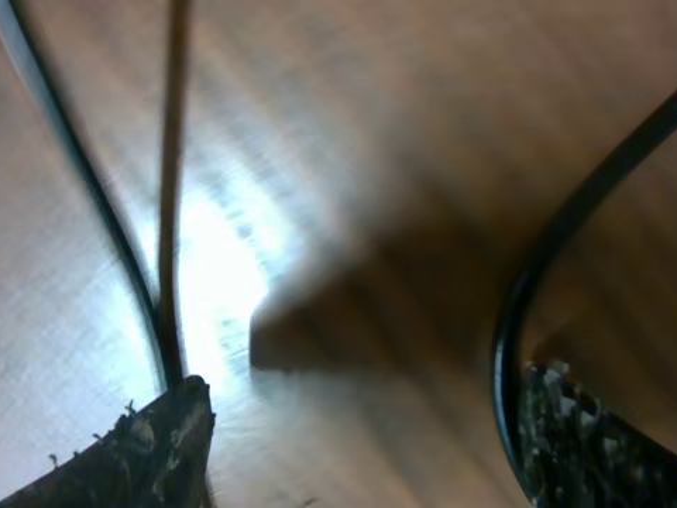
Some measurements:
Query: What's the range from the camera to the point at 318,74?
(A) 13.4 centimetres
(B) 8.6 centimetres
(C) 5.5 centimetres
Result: B
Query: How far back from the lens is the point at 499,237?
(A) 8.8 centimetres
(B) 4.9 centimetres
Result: A
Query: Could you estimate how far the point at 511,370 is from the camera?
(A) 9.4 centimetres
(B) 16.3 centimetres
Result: A
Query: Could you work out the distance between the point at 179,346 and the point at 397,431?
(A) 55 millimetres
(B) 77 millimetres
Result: A
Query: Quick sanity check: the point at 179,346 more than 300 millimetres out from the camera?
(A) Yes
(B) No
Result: B
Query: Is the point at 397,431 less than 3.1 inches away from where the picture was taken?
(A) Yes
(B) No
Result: B
